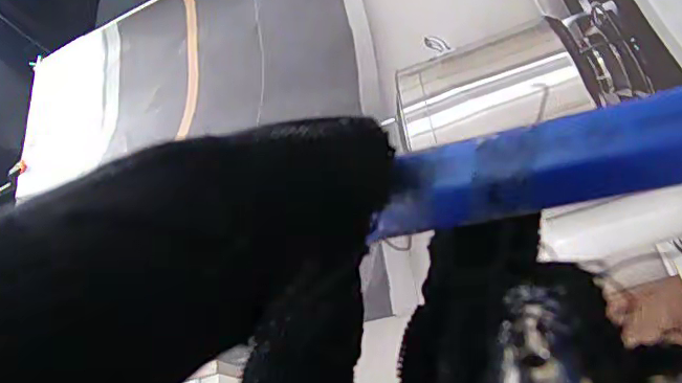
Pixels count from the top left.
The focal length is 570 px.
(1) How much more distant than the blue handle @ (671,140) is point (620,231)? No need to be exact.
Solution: Point (620,231) is 493 millimetres farther back.
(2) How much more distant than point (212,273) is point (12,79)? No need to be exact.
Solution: Point (12,79) is 4071 millimetres farther back.
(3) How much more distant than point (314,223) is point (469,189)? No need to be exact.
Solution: Point (469,189) is 21 millimetres farther back.
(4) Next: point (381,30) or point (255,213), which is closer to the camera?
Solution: Point (255,213), by the look of it.
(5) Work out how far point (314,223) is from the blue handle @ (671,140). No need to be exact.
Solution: Roughly 54 millimetres in a straight line.
